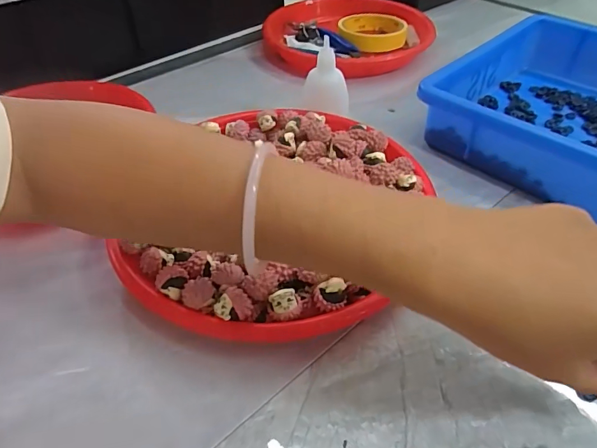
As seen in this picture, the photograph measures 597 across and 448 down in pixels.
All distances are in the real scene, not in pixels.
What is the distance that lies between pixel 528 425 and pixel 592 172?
0.18 metres

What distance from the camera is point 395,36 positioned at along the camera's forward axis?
0.55m

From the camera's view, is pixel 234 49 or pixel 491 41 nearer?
pixel 491 41

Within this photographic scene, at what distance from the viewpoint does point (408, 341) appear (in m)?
0.26

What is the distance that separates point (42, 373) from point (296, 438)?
15.3cm

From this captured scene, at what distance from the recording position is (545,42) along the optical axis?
480mm

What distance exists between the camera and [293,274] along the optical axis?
26.7 cm

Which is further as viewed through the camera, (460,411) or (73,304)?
(73,304)

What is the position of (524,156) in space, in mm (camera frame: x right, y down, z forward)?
(178, -53, 337)

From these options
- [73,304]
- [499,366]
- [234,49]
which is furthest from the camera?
[234,49]

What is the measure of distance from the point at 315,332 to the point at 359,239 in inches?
3.68

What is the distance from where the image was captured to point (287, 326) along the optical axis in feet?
0.80

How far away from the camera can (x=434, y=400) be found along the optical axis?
23.9cm

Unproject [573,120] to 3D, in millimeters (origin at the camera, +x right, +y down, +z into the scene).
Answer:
(277, -104, 431)

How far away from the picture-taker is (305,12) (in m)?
0.63

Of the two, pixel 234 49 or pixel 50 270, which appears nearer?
pixel 50 270

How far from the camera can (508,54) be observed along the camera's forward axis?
493 mm

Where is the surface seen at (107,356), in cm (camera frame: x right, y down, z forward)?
(-11.4, 7.9, 25.8)

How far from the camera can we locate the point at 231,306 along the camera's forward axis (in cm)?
24.3

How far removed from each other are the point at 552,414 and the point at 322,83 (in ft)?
0.97

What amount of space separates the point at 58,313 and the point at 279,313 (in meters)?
0.15

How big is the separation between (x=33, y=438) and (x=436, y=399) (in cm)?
21.6

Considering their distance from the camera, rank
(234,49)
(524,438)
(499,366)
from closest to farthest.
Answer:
(524,438) < (499,366) < (234,49)
